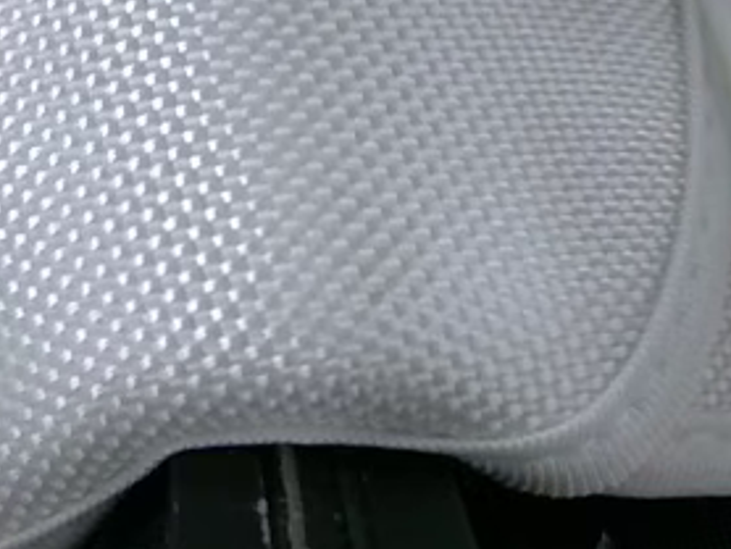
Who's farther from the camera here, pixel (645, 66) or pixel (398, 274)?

pixel (645, 66)

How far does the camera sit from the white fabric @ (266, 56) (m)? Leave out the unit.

0.071

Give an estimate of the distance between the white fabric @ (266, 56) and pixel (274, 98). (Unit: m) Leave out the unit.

0.003

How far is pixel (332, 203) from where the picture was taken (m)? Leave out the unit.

0.068

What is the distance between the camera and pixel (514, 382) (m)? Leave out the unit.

0.069

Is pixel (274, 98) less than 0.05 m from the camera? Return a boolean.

false

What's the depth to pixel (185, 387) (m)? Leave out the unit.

0.063

